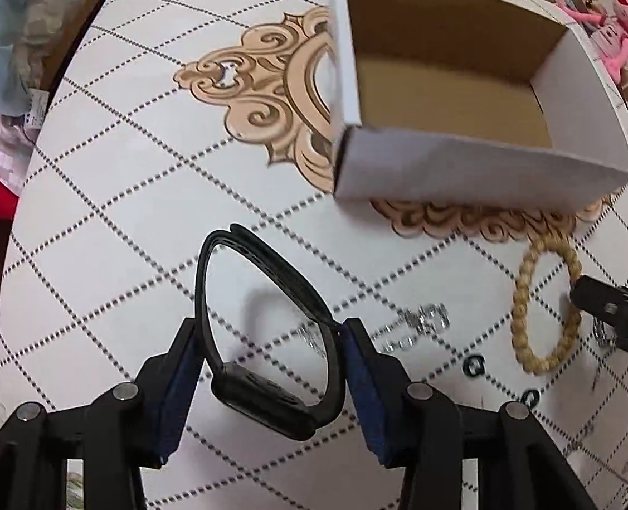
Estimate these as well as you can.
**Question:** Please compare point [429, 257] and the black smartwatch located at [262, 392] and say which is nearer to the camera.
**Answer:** the black smartwatch located at [262, 392]

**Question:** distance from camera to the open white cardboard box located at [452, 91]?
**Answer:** 8.0 in

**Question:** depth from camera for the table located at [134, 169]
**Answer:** 7.1 in

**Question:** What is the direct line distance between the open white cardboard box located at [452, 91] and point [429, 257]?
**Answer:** 4.7 in

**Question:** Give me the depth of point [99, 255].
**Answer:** 6.5 in

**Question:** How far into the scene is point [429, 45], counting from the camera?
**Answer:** 7.7 in

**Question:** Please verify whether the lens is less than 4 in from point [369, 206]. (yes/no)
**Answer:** no

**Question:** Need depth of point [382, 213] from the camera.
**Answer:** 7.2 in

